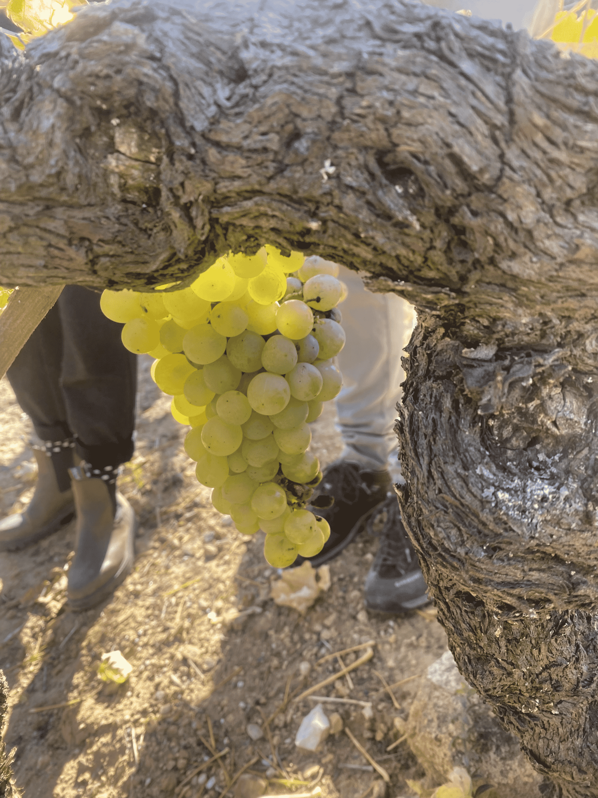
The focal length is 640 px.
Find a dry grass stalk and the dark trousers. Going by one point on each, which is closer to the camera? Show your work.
Dry grass stalk: pixel (368, 757), depth: about 94.8 cm
Dark trousers: pixel (79, 380), depth: about 121.3 cm
Comparison: 94.8 < 121.3
Closer: dry grass stalk
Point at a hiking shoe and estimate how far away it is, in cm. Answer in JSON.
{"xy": [393, 565], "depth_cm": 120.6}
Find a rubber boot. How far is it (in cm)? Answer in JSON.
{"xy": [100, 542], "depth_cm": 134.7}
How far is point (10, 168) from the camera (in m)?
0.47
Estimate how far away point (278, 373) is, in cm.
60.8
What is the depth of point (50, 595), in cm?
132.9
